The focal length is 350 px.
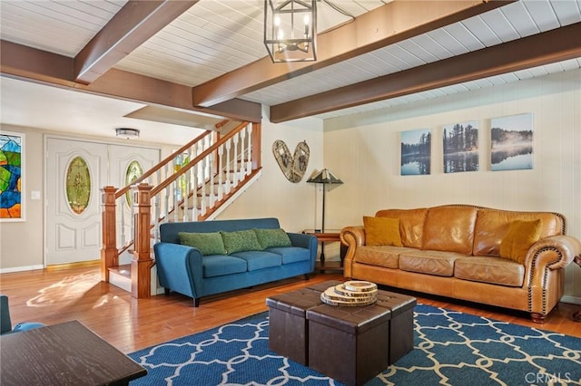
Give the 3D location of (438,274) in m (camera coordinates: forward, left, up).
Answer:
(3.81, -1.59, -0.88)

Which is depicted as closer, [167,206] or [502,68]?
[502,68]

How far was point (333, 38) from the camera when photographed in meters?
2.86

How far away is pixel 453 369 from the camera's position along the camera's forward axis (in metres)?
2.32

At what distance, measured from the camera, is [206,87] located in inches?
165

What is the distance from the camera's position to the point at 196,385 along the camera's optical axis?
210 centimetres

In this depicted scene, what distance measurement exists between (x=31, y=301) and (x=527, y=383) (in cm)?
463

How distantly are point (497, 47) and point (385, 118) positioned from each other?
7.44 ft

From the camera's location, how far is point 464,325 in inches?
123

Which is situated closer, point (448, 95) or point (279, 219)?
point (448, 95)

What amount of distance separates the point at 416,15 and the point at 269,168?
342cm

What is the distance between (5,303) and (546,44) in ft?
13.5

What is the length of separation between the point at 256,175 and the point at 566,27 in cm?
379

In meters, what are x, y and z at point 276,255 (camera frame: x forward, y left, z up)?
(4.36, 0.17, -0.77)

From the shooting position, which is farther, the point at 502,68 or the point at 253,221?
the point at 253,221

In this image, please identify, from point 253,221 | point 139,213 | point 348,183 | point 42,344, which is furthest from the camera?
point 348,183

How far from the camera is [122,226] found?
4895mm

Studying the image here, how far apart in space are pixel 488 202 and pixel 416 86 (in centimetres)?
180

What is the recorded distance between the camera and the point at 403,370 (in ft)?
7.54

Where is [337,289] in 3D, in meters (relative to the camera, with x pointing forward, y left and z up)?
(2.54, -0.34, -0.70)

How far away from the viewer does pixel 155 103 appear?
408cm

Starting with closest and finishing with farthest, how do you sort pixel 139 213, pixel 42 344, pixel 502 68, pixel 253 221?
1. pixel 42 344
2. pixel 502 68
3. pixel 139 213
4. pixel 253 221

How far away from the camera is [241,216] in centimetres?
513
